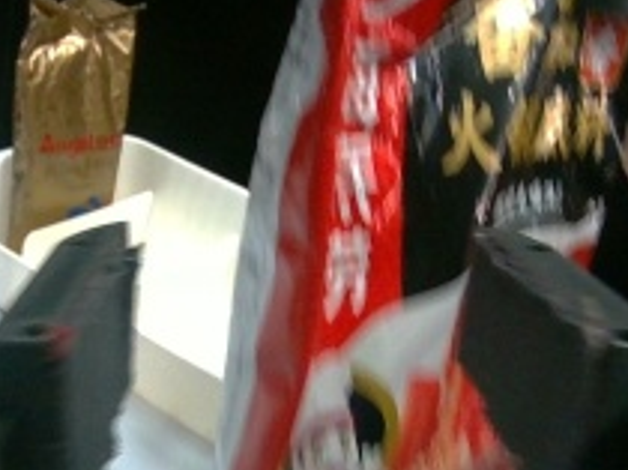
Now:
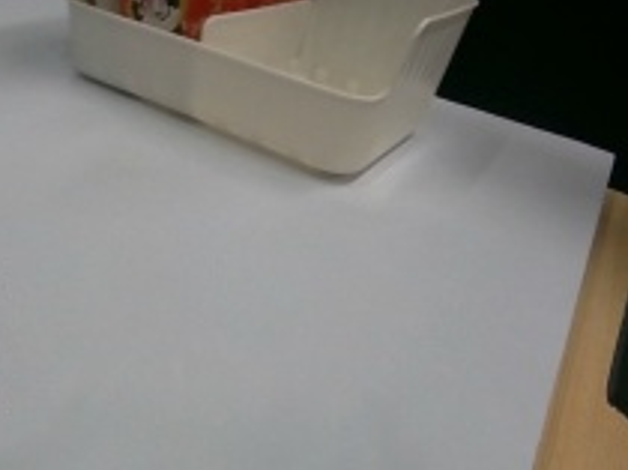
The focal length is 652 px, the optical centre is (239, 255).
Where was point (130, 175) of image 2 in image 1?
hidden
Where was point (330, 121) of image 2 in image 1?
hidden
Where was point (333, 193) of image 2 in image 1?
out of view
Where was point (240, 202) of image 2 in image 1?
out of view
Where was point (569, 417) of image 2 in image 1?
out of view
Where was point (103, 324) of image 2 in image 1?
out of view
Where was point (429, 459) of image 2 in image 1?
out of view
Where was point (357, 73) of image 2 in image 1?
hidden
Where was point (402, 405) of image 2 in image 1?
out of view
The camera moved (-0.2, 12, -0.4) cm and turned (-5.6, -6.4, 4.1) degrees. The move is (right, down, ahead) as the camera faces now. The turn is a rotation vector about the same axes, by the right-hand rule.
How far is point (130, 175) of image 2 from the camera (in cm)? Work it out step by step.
Same point in image 1: hidden, so can't triangulate
Depth by eye ~ 33.7 cm
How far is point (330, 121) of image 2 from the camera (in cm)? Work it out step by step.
Same point in image 1: hidden, so can't triangulate
Depth by eye ~ 34.5 cm
